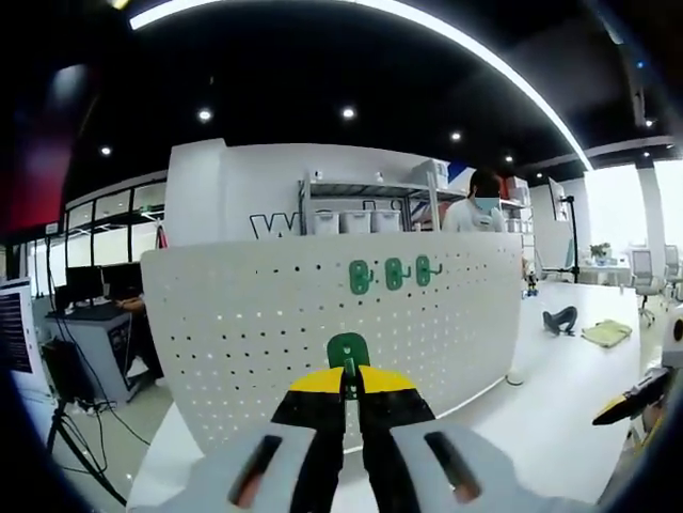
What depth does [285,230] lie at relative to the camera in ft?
8.54

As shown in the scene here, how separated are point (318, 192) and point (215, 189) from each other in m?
1.19

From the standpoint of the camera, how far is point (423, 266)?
32.1 centimetres

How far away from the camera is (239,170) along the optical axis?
94.34 inches

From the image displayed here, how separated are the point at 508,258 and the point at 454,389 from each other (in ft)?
0.98

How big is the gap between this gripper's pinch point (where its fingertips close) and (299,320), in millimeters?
158

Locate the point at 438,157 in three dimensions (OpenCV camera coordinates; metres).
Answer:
(1.581, -1.799, 3.382)

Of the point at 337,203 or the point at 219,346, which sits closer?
the point at 219,346

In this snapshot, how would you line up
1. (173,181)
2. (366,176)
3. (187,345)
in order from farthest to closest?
(366,176)
(173,181)
(187,345)

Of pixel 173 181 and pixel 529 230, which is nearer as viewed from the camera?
pixel 173 181

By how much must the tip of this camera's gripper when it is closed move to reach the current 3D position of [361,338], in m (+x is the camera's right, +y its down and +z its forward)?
(0.011, -0.005, 0.005)

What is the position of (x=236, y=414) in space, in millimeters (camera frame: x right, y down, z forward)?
(-160, 220, 243)

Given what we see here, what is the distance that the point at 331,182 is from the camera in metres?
2.17

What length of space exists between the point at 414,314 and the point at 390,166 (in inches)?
123.27

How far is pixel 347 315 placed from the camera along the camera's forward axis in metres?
0.29

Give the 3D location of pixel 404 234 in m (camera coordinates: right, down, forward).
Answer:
(0.082, -0.038, 0.310)

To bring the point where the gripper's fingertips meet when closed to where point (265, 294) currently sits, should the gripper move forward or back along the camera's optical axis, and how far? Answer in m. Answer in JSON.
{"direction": "forward", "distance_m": 0.133}

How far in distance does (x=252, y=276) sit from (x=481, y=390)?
538 millimetres

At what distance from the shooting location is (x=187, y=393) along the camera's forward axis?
221 mm

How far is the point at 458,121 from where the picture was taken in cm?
255.3

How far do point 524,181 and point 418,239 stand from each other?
5.96 metres

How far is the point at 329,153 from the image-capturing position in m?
2.76

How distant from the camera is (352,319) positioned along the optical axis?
29.1 cm

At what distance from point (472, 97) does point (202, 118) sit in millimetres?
3240

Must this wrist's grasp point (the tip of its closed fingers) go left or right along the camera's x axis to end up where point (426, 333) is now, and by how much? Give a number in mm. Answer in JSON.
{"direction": "right", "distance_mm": 129}

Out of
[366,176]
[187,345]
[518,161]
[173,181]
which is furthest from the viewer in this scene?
[518,161]
